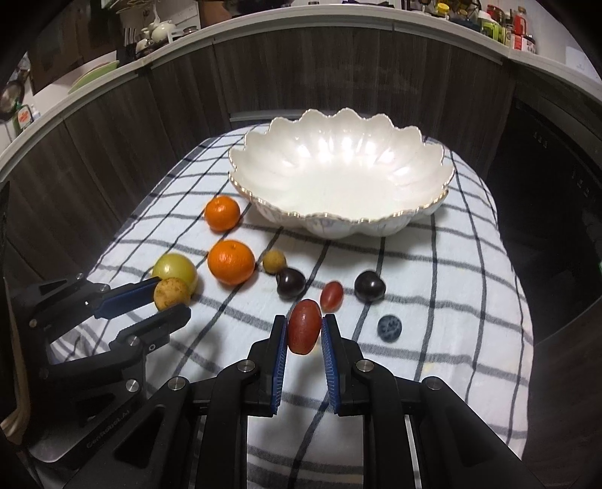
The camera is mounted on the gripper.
the point at <332, 95> z distance from camera ... 61 cm
distance from camera to the point at <250, 234> ... 27 cm
depth reading for the point at <250, 244> ... 26 cm
the point at <409, 168> distance from the point at <266, 178> ... 21 cm
the point at <409, 168> camera depth ... 29 cm
the point at <266, 178> camera range ... 31 cm
